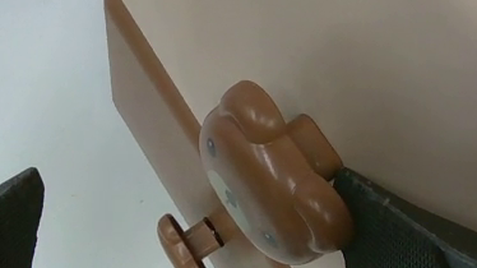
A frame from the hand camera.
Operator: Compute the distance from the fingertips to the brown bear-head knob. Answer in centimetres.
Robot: 2.8 centimetres
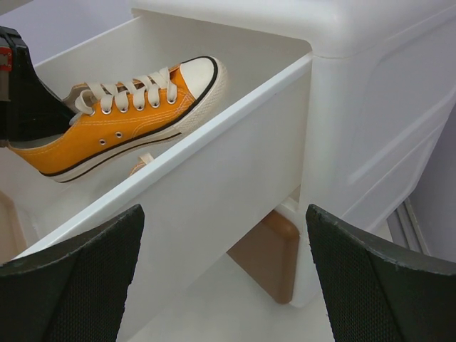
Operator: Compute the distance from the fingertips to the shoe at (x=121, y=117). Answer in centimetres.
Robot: 19.2 centimetres
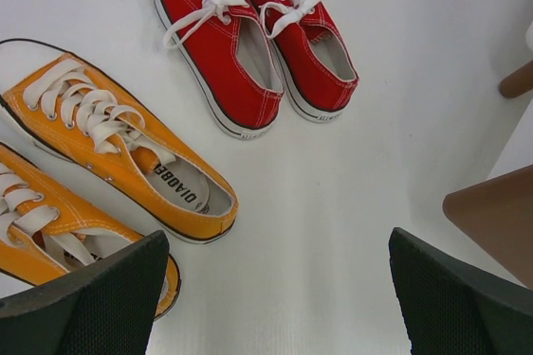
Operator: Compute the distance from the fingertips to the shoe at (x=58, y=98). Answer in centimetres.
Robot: 23.9 centimetres
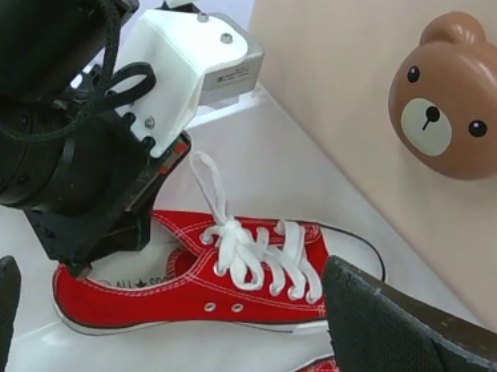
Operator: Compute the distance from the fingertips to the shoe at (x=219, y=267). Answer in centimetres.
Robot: 18.5 centimetres
